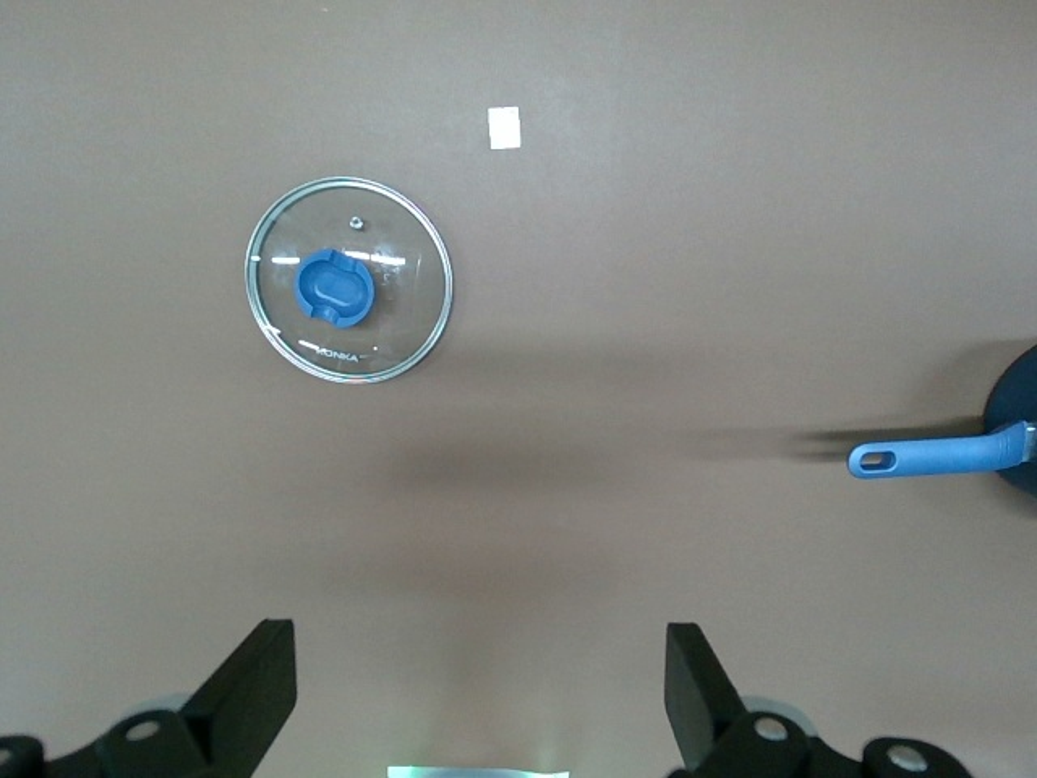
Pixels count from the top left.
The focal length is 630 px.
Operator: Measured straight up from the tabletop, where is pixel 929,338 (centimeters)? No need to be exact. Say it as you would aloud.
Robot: Zero centimetres
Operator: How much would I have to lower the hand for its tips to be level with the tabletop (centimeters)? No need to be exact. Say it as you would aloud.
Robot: Forty centimetres
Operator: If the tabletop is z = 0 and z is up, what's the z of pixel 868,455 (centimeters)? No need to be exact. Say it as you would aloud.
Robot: Nine centimetres
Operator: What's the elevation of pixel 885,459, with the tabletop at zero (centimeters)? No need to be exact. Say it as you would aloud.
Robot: Nine centimetres
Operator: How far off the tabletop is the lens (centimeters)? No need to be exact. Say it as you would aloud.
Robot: Fifty-four centimetres
